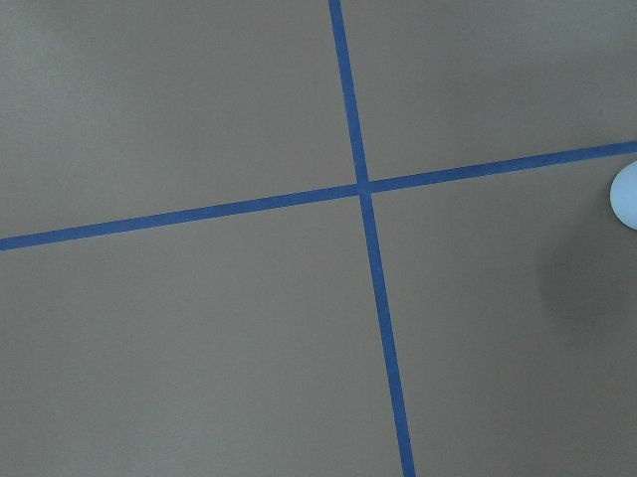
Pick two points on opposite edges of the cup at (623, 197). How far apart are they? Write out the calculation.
Actual span ≈ 4.5 cm
Edge pixels: (623, 168), (623, 224)
Apparent span = 224 − 168 = 56 px
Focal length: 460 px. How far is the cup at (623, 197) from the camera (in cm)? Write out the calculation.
Distance = focal length × actual span ÷ apparent span = 460 × 4.5 ÷ 56 = 37.0 cm
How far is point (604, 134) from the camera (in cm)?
38.6
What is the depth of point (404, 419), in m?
0.382
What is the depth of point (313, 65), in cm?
39.3
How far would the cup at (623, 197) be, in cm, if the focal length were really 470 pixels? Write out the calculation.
Distance = focal length × actual span ÷ apparent span = 470 × 4.5 ÷ 56 = 37.8 cm
